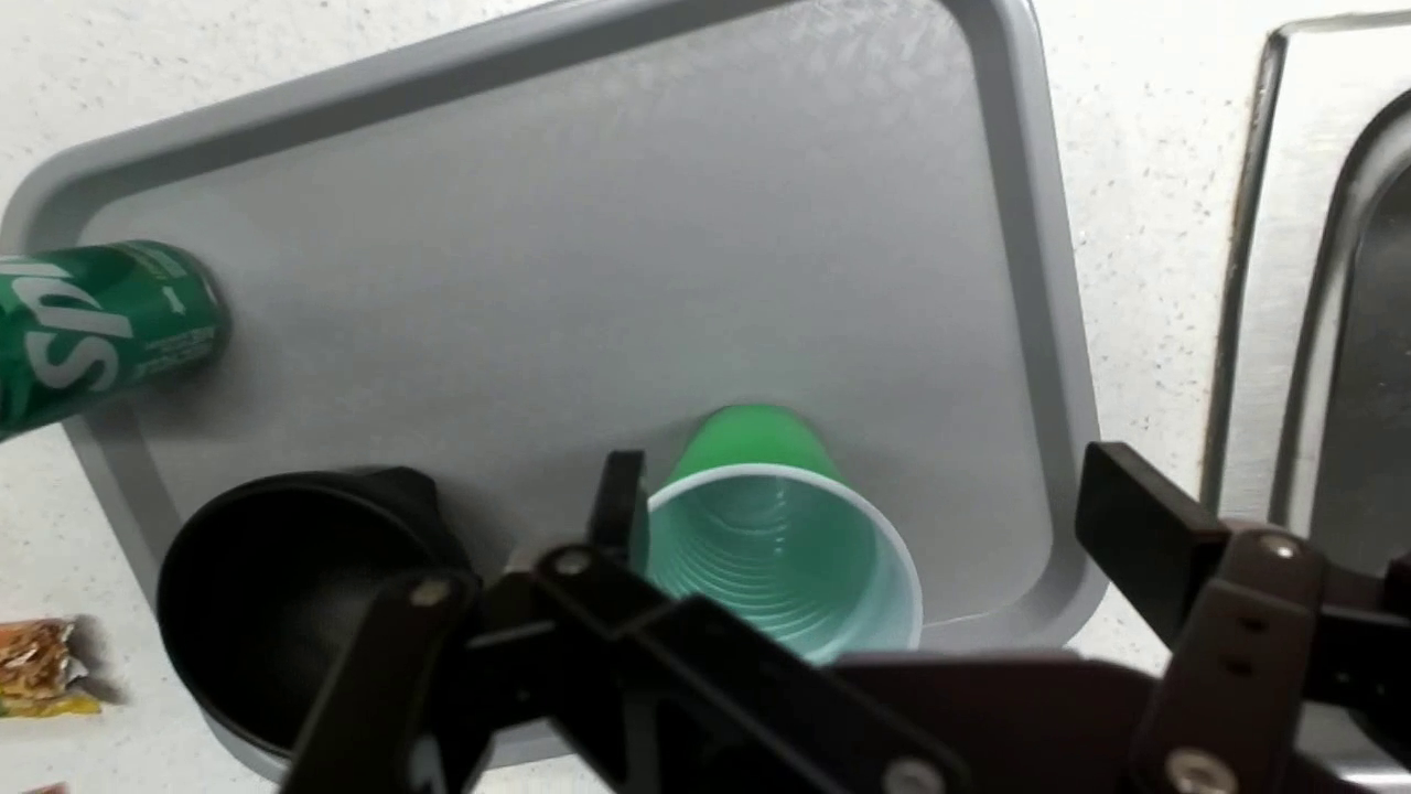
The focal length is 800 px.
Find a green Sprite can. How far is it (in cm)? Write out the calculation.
Position in the image: (115, 318)
Opposite edges: (98, 246), (116, 393)
Size in the image = sqrt((116 - 98)^2 + (393 - 246)^2) = 148 px
True size ≈ 5.5 cm
Depth = focal length * true size / size in the image = 800 * 5.5 / 148 = 29.7 cm
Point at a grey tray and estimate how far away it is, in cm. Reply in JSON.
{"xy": [614, 216], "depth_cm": 31.9}
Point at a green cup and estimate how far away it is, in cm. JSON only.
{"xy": [772, 538], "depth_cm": 34.5}
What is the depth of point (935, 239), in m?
0.314
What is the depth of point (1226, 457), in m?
0.332
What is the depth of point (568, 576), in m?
0.109
